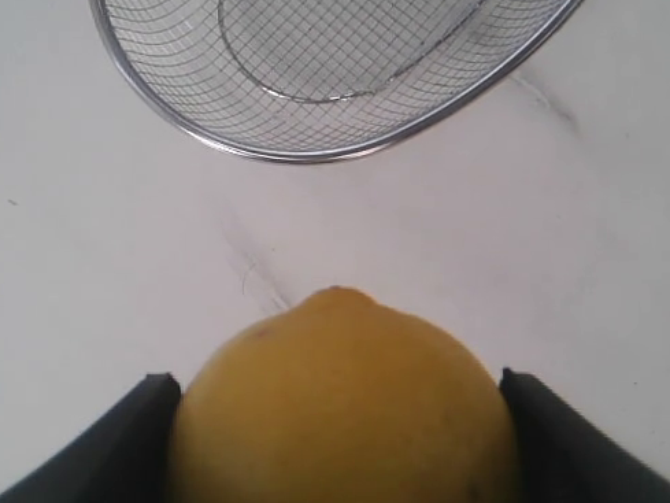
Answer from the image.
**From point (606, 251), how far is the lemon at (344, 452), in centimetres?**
29.0

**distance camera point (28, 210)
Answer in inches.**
13.9

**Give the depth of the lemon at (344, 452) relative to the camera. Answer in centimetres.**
8.9

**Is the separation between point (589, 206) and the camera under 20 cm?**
no

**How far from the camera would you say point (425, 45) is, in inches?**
14.2

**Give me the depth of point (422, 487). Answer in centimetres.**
8.9

